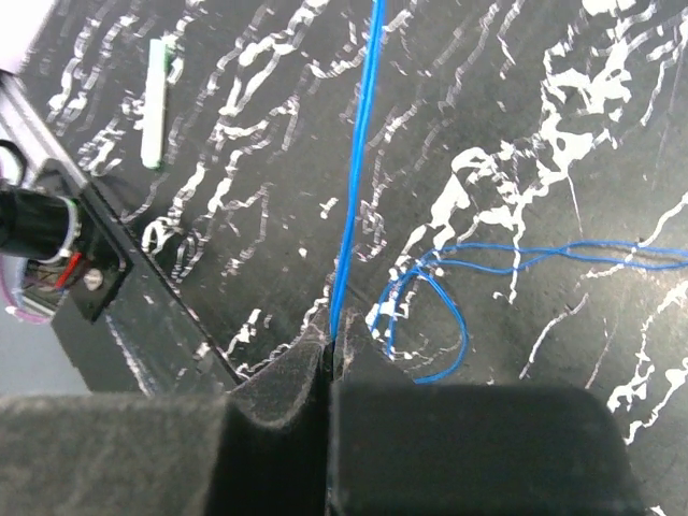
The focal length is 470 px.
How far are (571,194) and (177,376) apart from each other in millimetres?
301

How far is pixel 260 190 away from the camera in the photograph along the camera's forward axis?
1.142 feet

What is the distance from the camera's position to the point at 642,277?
214mm

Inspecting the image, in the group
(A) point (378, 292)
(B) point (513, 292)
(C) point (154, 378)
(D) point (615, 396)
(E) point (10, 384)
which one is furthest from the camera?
(E) point (10, 384)

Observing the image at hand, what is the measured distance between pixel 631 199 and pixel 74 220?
0.446 m

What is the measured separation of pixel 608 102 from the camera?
0.772ft

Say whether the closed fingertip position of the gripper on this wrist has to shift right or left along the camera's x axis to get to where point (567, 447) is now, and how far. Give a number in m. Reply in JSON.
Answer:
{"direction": "right", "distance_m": 0.017}

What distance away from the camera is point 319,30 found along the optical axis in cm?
34.6

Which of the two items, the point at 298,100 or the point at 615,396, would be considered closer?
the point at 615,396

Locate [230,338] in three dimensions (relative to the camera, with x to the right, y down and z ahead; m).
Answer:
(-0.081, 0.058, 0.338)

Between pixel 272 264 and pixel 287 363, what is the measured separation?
0.238m

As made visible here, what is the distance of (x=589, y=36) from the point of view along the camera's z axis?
0.808 feet

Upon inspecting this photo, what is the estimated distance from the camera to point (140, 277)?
1.330 feet

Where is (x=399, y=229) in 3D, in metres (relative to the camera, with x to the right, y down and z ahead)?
(0.034, -0.017, 0.285)

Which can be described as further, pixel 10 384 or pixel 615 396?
pixel 10 384

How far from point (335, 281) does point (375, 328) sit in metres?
0.039

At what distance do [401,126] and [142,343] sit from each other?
271 millimetres

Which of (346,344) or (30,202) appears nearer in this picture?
(346,344)

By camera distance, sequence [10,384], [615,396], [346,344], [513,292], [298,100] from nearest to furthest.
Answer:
[346,344] < [615,396] < [513,292] < [298,100] < [10,384]

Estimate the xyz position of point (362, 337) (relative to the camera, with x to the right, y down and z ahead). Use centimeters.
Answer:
(0.5, 2.0, 11.6)

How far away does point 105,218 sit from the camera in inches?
17.47

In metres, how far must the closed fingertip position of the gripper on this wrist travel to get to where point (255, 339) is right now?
0.191

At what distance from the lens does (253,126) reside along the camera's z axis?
364 mm

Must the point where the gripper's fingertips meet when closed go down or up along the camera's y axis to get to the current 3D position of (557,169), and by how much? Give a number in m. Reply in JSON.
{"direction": "up", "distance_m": 0.066}

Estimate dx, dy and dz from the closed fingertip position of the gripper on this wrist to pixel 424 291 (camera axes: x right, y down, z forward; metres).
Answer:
(0.049, 0.001, 0.120)

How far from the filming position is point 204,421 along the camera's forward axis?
3.6 centimetres

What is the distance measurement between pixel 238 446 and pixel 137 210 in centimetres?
41.9
